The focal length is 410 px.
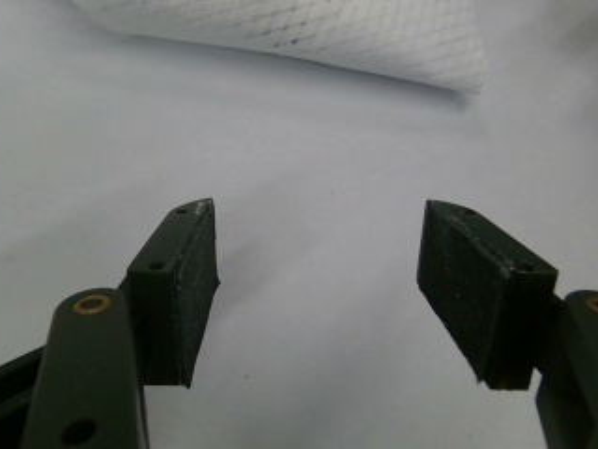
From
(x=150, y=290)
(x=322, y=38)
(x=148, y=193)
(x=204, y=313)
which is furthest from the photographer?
(x=322, y=38)

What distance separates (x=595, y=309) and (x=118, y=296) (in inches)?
3.15

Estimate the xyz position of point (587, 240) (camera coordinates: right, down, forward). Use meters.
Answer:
(0.139, 0.008, 0.201)

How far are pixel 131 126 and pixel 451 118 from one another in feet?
0.48

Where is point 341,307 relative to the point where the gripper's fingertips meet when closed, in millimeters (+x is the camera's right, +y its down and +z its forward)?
(11, 28, 34)

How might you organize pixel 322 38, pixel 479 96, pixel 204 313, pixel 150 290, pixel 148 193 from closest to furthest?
pixel 150 290
pixel 204 313
pixel 148 193
pixel 322 38
pixel 479 96

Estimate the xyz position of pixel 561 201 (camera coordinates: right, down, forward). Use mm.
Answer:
(129, -11, 205)

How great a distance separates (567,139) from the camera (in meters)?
0.22

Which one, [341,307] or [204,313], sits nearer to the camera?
[204,313]

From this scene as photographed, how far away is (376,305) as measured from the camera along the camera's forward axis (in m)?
0.15

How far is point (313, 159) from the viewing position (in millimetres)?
165

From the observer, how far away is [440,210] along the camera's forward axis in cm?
9.6

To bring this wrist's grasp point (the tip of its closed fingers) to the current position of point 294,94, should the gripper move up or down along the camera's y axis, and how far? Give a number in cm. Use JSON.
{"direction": "up", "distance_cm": 5.8}

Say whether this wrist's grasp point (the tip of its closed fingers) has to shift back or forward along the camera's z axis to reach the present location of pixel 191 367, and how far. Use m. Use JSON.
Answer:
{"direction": "back", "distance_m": 0.034}

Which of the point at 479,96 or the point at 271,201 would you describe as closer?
the point at 271,201

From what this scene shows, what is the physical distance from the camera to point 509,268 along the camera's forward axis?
72 millimetres

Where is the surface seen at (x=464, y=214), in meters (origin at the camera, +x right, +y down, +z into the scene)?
(0.037, -0.002, 0.094)

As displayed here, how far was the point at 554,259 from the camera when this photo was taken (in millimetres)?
190

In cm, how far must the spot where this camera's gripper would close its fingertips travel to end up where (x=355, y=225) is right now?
5.2

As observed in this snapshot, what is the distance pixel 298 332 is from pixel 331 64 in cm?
11.8

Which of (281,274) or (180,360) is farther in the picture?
(281,274)

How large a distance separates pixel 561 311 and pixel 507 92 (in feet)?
0.61

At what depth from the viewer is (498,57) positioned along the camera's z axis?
231 millimetres

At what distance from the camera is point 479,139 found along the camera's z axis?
0.20 metres

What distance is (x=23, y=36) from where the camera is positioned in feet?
0.47

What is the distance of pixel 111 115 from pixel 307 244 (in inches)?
3.36
